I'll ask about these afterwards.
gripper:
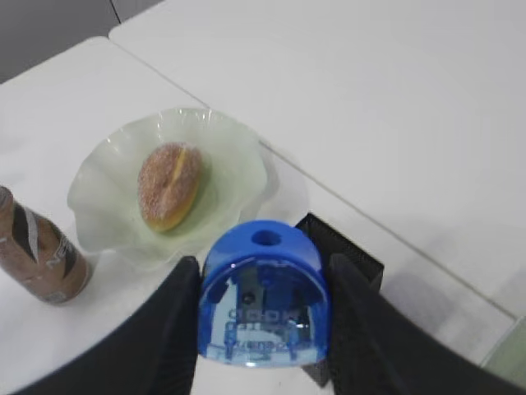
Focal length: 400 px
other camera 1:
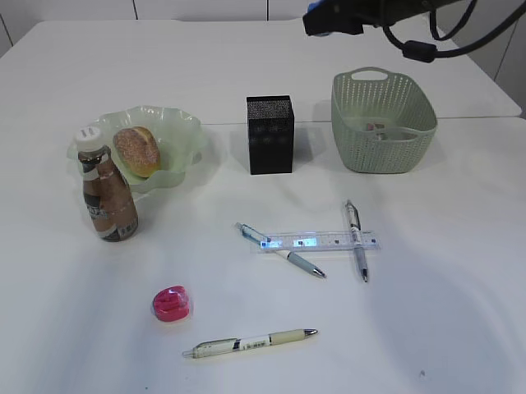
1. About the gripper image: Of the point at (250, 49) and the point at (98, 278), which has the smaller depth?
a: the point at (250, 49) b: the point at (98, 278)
b: the point at (98, 278)
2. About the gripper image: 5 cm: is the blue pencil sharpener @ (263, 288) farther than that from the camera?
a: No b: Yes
b: Yes
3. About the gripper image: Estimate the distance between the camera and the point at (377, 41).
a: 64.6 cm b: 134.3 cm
a: 64.6 cm
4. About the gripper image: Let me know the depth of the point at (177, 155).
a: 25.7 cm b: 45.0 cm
b: 45.0 cm
